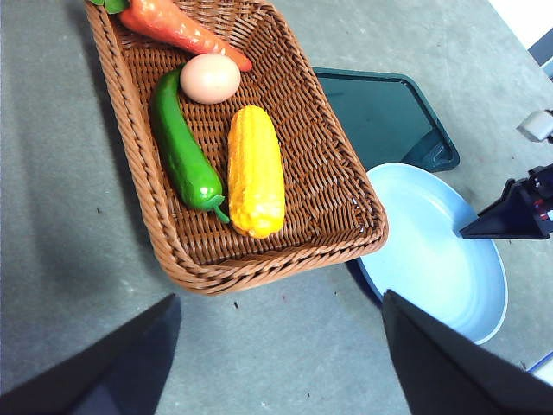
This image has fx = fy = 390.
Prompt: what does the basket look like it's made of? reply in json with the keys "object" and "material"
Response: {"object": "basket", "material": "brown wicker or a woven look-alike"}

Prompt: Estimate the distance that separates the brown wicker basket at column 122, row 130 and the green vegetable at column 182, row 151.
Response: About 52 millimeters.

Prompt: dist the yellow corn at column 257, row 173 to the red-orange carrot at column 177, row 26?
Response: About 155 millimeters.

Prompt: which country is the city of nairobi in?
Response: kenya

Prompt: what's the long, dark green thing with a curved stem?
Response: a green chili pepper

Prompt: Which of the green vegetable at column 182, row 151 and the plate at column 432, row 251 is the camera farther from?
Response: The plate.

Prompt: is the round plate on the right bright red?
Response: no, the round plate is pale blue.

